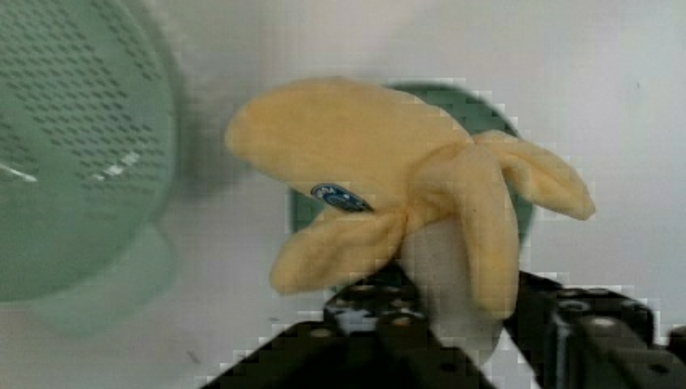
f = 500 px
Prompt: For this image, determine the depth of pixel (392, 339). A rough figure will do.
Response: 4 inches.

Prompt: Depth of pixel (534, 279) from the viewer? A rough figure will do.
Response: 6 inches.

Prompt: Pixel (602, 281) further away than pixel (371, 190)? Yes or no?
Response: Yes.

Prompt: Pixel (628, 336) is how far from the camera? A rough figure will do.
Response: 4 inches.

Prompt: distance camera pixel (541, 363)
A rough figure will do.
Response: 5 inches.

